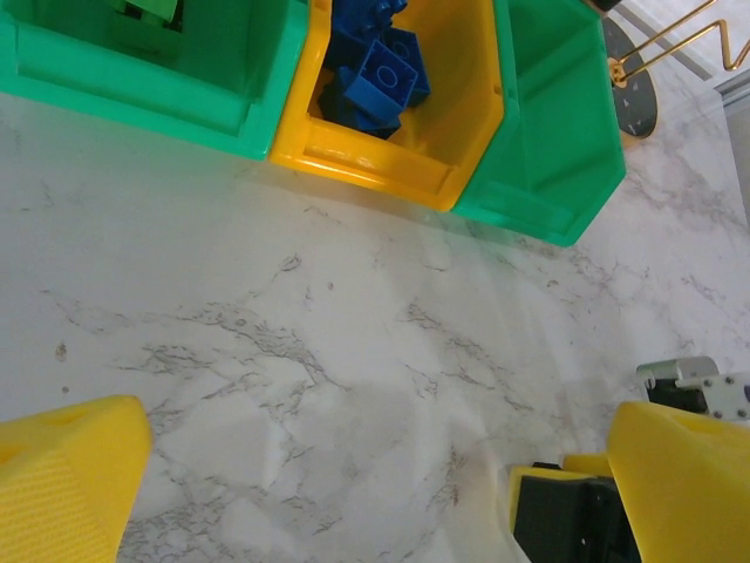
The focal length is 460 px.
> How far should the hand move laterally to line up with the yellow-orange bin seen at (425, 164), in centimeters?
right by 2.6
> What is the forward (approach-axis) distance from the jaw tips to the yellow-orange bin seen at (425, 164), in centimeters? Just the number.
20.0
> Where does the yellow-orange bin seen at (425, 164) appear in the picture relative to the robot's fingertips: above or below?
above
